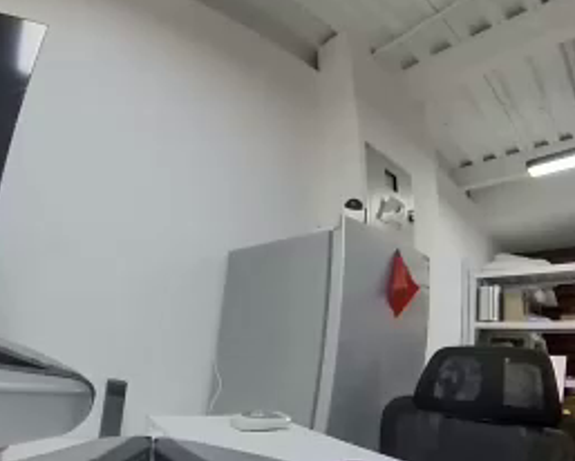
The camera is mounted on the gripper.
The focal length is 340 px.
how far point (267, 350) from point (278, 231)
1) 0.65 meters
2) 0.31 meters
=> 1
distance from point (439, 444) to point (227, 195)?
1) 2.02 meters
2) 3.65 meters
3) 1.12 meters
4) 0.62 meters
=> 3
I want to know how far point (278, 231) is from the camera.
1) 1.58 meters
2) 0.85 meters
=> 1
